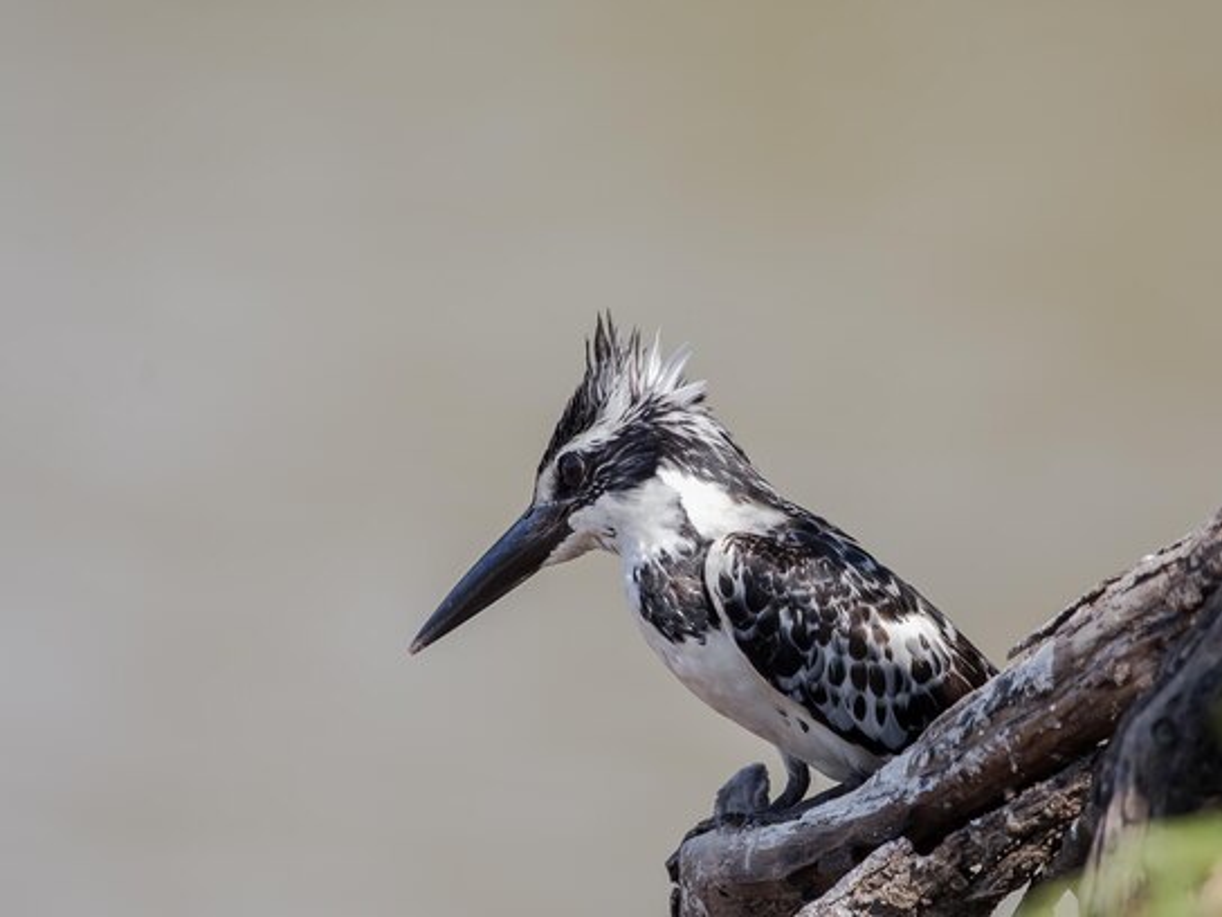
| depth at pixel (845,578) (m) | 0.856 |
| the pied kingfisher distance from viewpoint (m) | 0.849 |
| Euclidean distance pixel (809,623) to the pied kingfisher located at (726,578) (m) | 0.027 |
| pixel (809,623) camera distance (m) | 0.844 |
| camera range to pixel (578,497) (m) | 0.901 |
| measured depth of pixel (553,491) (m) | 0.909 |
